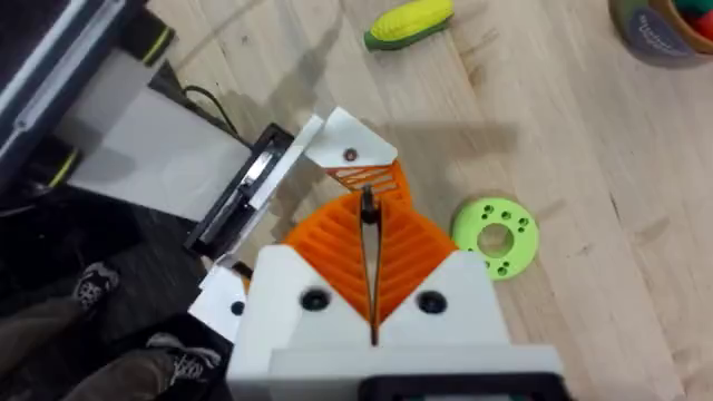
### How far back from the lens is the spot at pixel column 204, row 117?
Its depth is about 23.3 cm.

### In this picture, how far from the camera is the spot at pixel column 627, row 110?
About 41.5 cm from the camera.

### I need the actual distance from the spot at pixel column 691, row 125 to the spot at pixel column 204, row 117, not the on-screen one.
They're about 46.1 cm apart.

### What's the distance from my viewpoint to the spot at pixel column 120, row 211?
Roughly 143.0 cm from the viewpoint.

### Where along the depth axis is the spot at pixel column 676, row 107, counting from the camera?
I'd estimate 41.1 cm.

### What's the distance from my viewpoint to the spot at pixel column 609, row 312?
Roughly 44.8 cm from the viewpoint.

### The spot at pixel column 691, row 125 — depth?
Maybe 41.2 cm.

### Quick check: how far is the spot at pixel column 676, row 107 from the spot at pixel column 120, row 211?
It's about 155.3 cm.

